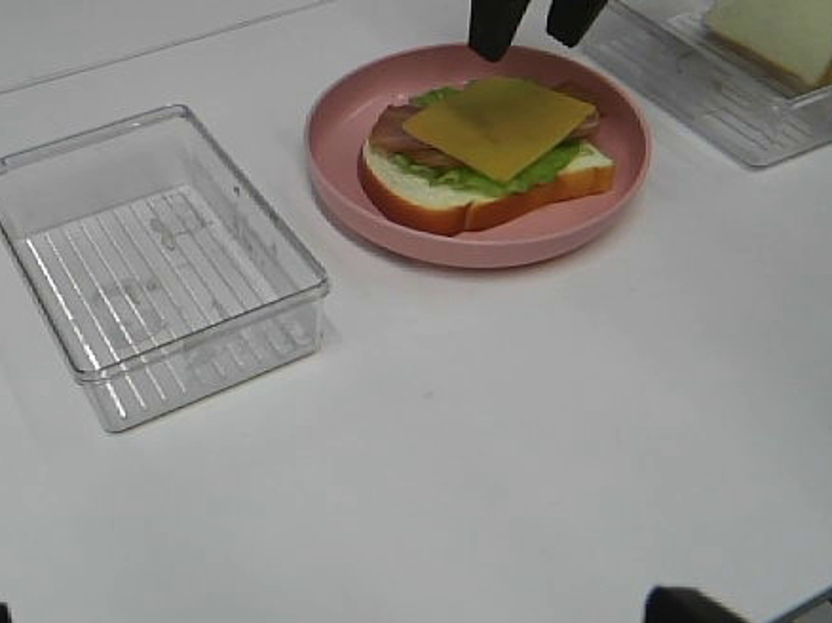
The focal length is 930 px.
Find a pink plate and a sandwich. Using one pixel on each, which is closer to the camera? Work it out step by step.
Pink plate: at (350, 105), depth ~ 62.3 cm
Sandwich: at (481, 152), depth ~ 55.2 cm
Compare the depths: 55.2 < 62.3
Answer: sandwich
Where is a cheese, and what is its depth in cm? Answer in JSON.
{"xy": [502, 122], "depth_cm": 56.7}
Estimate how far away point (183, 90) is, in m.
0.671
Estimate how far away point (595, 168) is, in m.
0.556
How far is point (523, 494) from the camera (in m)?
0.435
